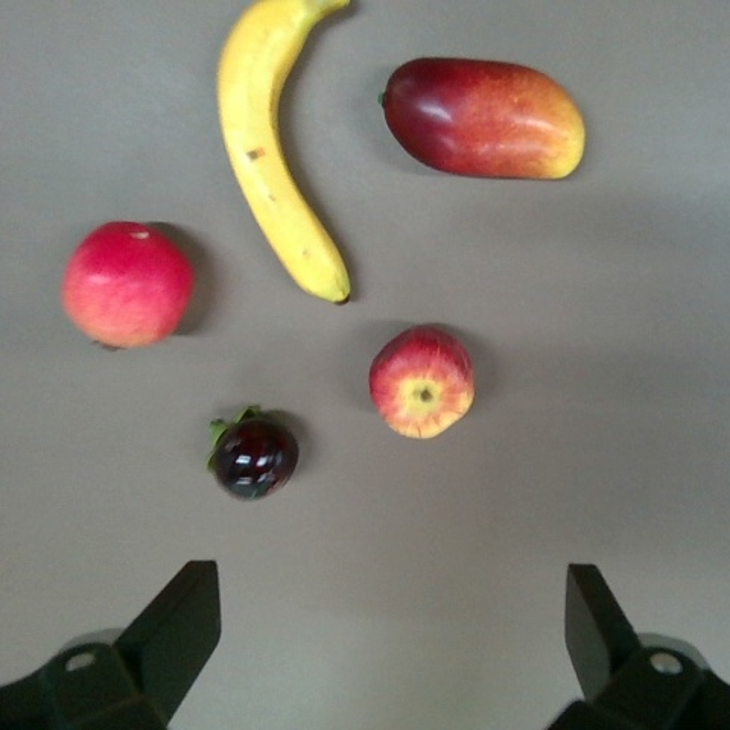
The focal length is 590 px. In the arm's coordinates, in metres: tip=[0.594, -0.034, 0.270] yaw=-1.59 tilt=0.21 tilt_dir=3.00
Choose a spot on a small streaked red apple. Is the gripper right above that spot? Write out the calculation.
Small streaked red apple: pixel (422, 379)
Where the gripper would land: (421, 369)
Error right in the image ≈ 0.001 m
Error up in the image ≈ -0.006 m
Image right, in the arm's axes = (cos(yaw), sin(yaw)) = (cos(-1.59), sin(-1.59)) = (-0.019, -1.000)
Image up, in the arm's axes = (-sin(yaw), cos(yaw)) = (1.000, -0.019)
Move = error right · image right + error up · image up = 0.001 · (-0.019, -1.000) + (-0.006) · (1.000, -0.019) = (-0.006, -0.001) m
New position = tip + move = (0.594, -0.034) + (-0.006, -0.001) = (0.588, -0.035) m
Distance to move = √((-0.006)² + (-0.001)²) = 0.006 m
Lined up (within 0.02 m)? 0.006 < 0.02, so yes
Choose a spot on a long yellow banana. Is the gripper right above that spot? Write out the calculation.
Long yellow banana: pixel (266, 38)
Where the gripper would land: (421, 369)
Error right in the image ≈ -0.087 m
Error up in the image ≈ 0.194 m
Image right, in the arm's axes = (cos(yaw), sin(yaw)) = (cos(-1.59), sin(-1.59)) = (-0.019, -1.000)
Image up, in the arm's axes = (-sin(yaw), cos(yaw)) = (1.000, -0.019)
Move = error right · image right + error up · image up = -0.087 · (-0.019, -1.000) + 0.194 · (1.000, -0.019) = (0.196, 0.083) m
New position = tip + move = (0.594, -0.034) + (0.196, 0.083) = (0.790, 0.049) m
Distance to move = √(0.196² + 0.083²) = 0.213 m
Lined up (within 0.02 m)? 0.213 ≥ 0.02, so no
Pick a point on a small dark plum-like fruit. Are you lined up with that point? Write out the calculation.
Small dark plum-like fruit: pixel (253, 460)
Where the gripper would land: (421, 369)
Error right in the image ≈ -0.120 m
Error up in the image ≈ -0.070 m
Image right, in the arm's axes = (cos(yaw), sin(yaw)) = (cos(-1.59), sin(-1.59)) = (-0.019, -1.000)
Image up, in the arm's axes = (-sin(yaw), cos(yaw)) = (1.000, -0.019)
Move = error right · image right + error up · image up = -0.120 · (-0.019, -1.000) + (-0.070) · (1.000, -0.019) = (-0.068, 0.121) m
New position = tip + move = (0.594, -0.034) + (-0.068, 0.121) = (0.526, 0.087) m
Distance to move = √((-0.068)² + 0.121²) = 0.139 m
Lined up (within 0.02 m)? 0.139 ≥ 0.02, so no
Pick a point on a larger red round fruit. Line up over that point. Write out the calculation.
Larger red round fruit: pixel (128, 282)
Where the gripper would land: (421, 369)
Error right in the image ≈ -0.176 m
Error up in the image ≈ 0.059 m
Image right, in the arm's axes = (cos(yaw), sin(yaw)) = (cos(-1.59), sin(-1.59)) = (-0.019, -1.000)
Image up, in the arm's axes = (-sin(yaw), cos(yaw)) = (1.000, -0.019)
Move = error right · image right + error up · image up = -0.176 · (-0.019, -1.000) + 0.059 · (1.000, -0.019) = (0.062, 0.175) m
New position = tip + move = (0.594, -0.034) + (0.062, 0.175) = (0.656, 0.141) m
Distance to move = √(0.062² + 0.175²) = 0.186 m
Lined up to begin with (within 0.02 m)? 0.186 ≥ 0.02, so no
